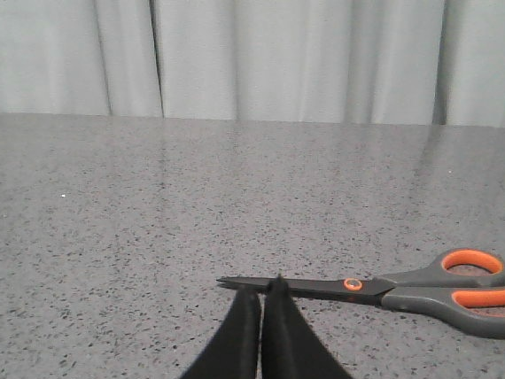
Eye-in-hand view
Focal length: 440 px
<question>Must the end effector translate rightward to align with the scissors handle located at (436, 274)?</question>
<answer>Yes</answer>
<question>How far forward, along the gripper's axis, is the scissors handle located at (436, 274) from the tips of the jaws, in inches? A rough figure will do. Write numbers in words.</question>
<answer>Six inches</answer>
